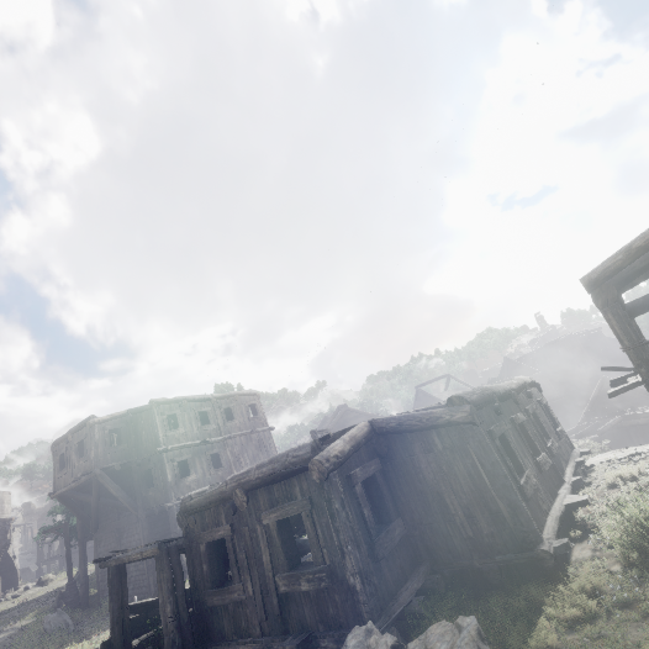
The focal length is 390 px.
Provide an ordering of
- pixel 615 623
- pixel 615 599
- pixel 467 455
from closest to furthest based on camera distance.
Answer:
pixel 615 623
pixel 615 599
pixel 467 455

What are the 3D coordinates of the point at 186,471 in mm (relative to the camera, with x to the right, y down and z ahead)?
(-7922, 8420, 22713)

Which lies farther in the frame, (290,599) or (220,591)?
(220,591)

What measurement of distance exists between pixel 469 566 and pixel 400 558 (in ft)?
4.37

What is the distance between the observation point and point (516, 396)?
12.0m

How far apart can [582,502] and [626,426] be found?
1035 inches

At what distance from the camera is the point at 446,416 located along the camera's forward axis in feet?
28.2

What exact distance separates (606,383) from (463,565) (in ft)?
120

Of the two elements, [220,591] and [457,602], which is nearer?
[457,602]

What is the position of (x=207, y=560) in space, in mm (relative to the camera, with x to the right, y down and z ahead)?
(-2647, 5306, 9053)

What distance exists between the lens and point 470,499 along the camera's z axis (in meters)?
8.12

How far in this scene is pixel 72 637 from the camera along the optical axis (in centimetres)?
1743

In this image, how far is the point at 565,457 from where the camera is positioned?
43.0 ft

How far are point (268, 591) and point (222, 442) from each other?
728 inches

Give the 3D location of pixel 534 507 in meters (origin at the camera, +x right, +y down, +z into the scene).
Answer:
(4.24, 3.71, 8.39)

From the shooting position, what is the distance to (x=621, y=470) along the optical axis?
12303 millimetres

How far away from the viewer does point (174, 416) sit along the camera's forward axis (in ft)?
78.1

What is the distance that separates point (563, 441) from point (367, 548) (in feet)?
33.2

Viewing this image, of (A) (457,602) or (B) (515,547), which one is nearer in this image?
(A) (457,602)

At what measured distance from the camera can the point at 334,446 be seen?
8.15 meters

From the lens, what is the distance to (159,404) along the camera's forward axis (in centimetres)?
2316

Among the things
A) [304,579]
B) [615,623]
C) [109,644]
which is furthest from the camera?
[109,644]

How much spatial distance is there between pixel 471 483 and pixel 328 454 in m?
2.96
